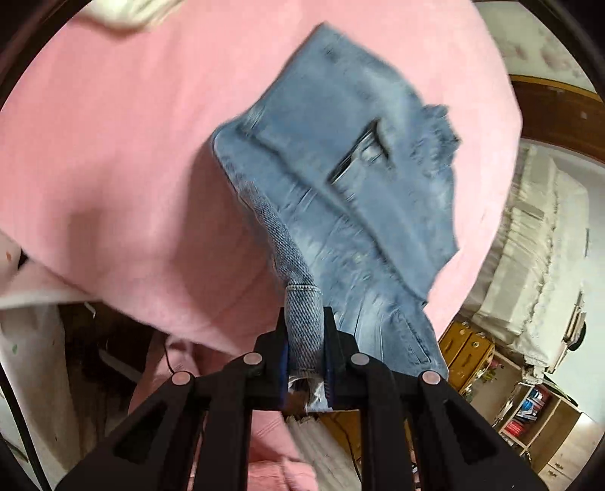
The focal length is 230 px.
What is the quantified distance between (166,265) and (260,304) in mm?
142

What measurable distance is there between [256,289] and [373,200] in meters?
0.228

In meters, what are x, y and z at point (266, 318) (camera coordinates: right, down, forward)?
(-0.056, 0.098, 0.336)

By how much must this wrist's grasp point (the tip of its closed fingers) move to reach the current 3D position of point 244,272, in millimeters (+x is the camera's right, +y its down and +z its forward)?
(-78, -9, 168)

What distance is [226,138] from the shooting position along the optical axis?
227 mm

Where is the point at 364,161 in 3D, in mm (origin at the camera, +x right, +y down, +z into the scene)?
(92, -138, 324)

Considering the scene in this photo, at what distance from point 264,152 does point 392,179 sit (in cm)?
22.5

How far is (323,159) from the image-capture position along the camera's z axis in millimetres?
293

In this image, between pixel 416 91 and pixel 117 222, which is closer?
pixel 117 222

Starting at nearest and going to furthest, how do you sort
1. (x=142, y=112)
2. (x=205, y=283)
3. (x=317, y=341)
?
(x=317, y=341) < (x=142, y=112) < (x=205, y=283)

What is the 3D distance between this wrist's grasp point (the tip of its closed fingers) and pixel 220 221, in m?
0.180

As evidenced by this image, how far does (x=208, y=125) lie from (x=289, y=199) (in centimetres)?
14.0

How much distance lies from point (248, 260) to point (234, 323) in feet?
0.331

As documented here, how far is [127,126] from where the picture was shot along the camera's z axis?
167 mm

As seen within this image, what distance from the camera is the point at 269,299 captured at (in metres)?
0.327

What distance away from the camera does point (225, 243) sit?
0.900 feet

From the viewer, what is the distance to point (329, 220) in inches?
13.27

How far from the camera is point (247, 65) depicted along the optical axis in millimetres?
204

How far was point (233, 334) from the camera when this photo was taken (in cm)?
32.2

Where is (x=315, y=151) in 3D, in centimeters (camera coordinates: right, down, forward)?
(1.5, -13.3, 28.4)

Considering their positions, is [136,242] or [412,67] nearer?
[136,242]

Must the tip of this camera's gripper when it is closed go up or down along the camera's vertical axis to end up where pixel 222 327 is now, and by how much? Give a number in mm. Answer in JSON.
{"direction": "down", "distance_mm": 73}

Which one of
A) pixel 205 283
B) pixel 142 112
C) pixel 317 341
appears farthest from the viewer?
pixel 205 283

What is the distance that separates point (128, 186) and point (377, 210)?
36.0 centimetres

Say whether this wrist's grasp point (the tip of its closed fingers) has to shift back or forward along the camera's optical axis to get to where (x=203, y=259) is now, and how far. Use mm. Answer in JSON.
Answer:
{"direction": "forward", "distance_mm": 137}

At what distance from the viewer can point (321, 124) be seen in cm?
27.3
